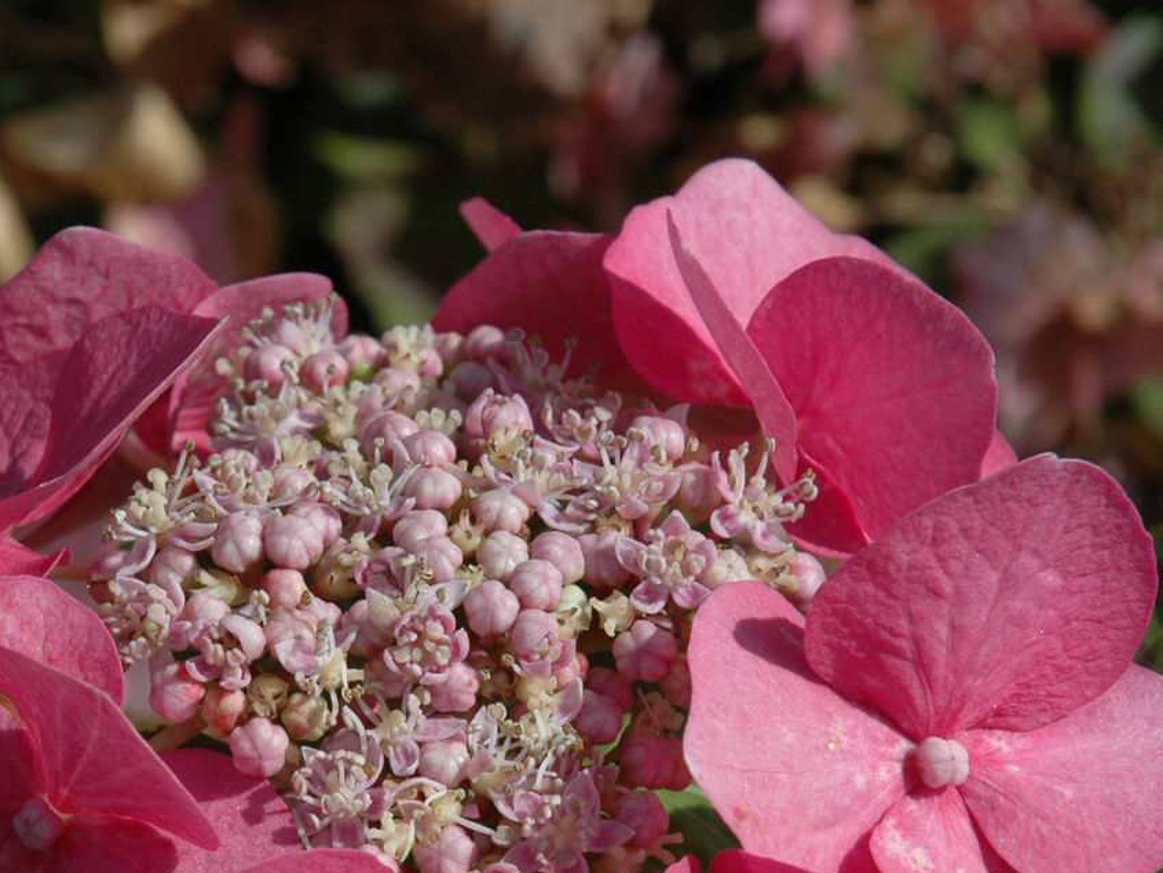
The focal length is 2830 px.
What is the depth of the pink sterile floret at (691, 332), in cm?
25.6
